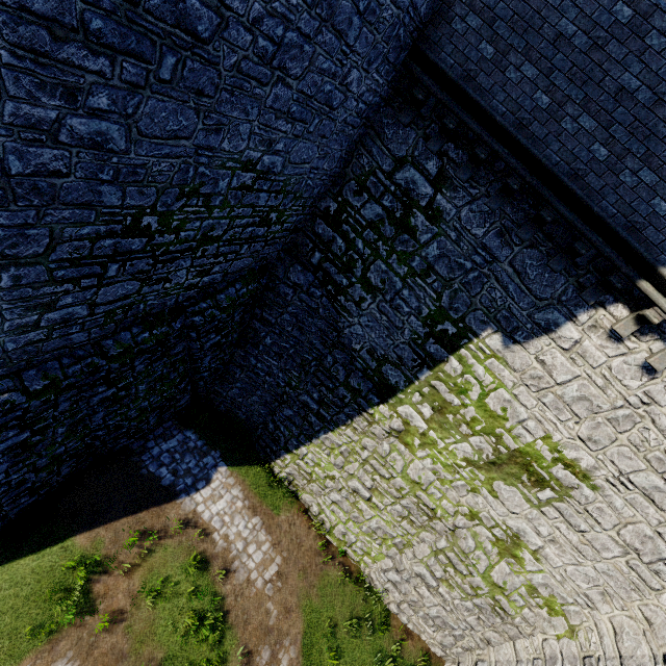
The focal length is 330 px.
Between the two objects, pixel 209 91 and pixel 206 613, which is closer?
pixel 209 91

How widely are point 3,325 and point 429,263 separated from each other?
8980 millimetres

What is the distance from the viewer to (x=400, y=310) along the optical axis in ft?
32.7

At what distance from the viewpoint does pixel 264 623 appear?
33.9 ft

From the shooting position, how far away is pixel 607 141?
629 centimetres

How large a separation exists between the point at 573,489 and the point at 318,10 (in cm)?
1220

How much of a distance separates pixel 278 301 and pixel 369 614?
1190 cm

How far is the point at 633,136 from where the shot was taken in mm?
6113

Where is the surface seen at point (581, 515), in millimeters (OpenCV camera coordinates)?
(6952, 5116, 9328)

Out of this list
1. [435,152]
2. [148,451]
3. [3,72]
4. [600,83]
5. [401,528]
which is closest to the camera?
[3,72]

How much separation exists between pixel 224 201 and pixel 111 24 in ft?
11.5

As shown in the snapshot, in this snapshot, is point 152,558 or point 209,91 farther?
point 152,558

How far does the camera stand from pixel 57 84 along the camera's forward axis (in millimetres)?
3525

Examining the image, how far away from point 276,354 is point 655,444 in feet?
35.6

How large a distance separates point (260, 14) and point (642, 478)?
12.3m

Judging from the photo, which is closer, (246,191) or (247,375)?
(246,191)

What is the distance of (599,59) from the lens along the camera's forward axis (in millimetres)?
6000

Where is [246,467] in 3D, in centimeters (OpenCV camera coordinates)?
(-337, 522, 1290)

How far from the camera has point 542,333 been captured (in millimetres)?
8320

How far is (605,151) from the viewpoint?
6.36 m

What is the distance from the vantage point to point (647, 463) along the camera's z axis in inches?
320

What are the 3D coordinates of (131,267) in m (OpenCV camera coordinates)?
(-3.94, -1.27, 6.51)

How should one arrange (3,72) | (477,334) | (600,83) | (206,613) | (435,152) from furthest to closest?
(206,613)
(477,334)
(435,152)
(600,83)
(3,72)
